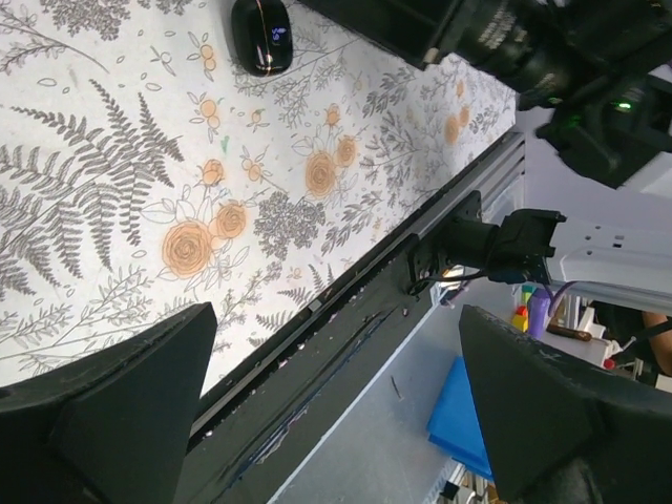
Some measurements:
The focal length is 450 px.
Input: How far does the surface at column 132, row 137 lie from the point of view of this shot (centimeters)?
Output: 27.7 centimeters.
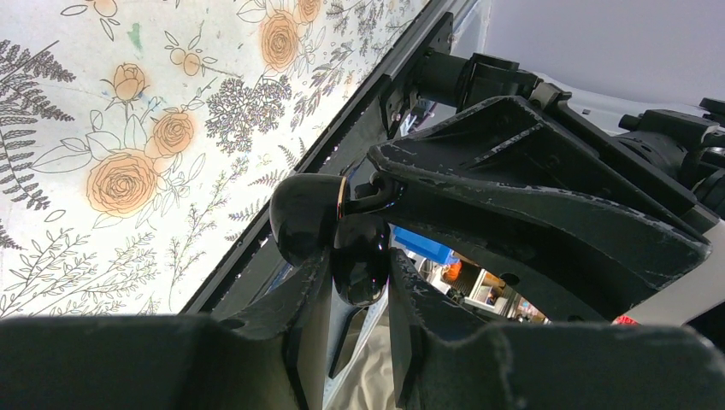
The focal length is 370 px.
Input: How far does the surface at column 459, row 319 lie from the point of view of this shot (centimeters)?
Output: 7.7 centimeters.
